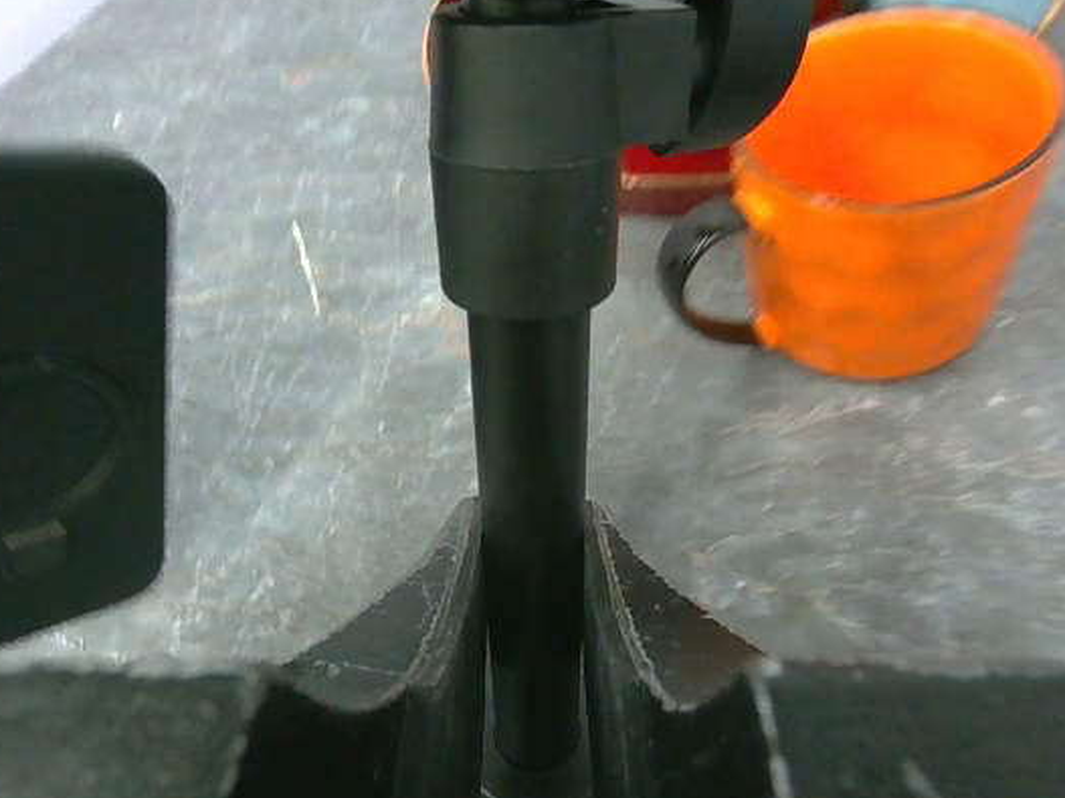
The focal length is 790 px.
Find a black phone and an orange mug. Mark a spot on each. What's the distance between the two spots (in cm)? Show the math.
Black phone: at (37, 251), depth ≈ 17.8 cm
Orange mug: at (886, 186), depth ≈ 28.6 cm
Difference in the image plane ≈ 24.3 cm
Depth difference = 28.6 − 17.8 = 10.8 cm
Distance = √(difference in the image plane² + depth difference²) = √(24.3² + 10.8²) = 26.6 cm
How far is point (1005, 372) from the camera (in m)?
0.26
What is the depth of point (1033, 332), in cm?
26.6
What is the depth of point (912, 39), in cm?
24.2
